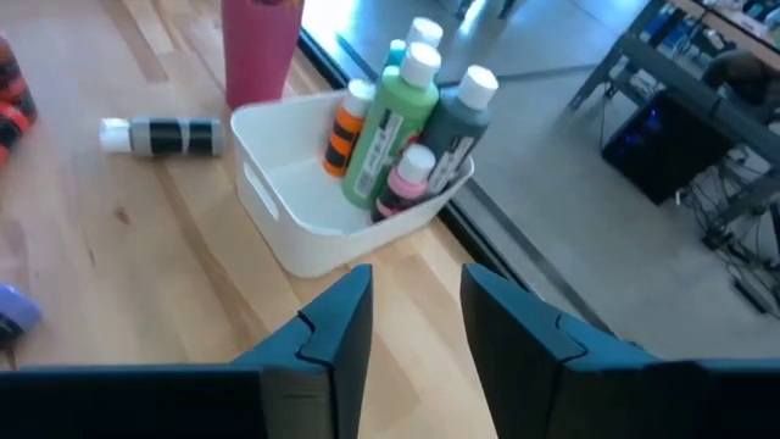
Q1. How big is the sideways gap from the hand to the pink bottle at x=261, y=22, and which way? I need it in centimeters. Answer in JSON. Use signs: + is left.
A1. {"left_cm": 12.5}

